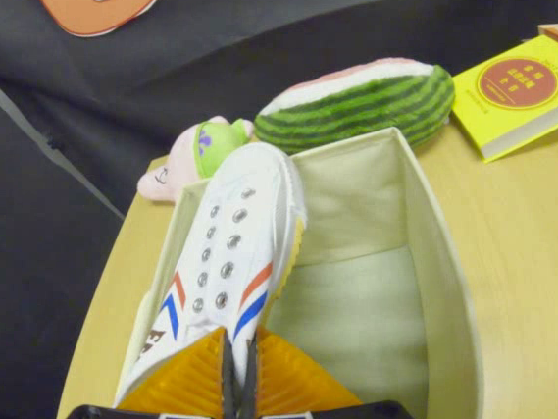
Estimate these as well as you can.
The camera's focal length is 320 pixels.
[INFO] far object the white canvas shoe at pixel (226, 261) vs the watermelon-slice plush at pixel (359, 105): the watermelon-slice plush
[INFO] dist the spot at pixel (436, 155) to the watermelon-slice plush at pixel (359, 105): 6 inches
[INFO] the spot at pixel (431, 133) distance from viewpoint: 15 inches
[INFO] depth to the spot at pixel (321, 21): 20 inches
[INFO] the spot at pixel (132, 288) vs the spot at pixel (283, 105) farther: the spot at pixel (132, 288)
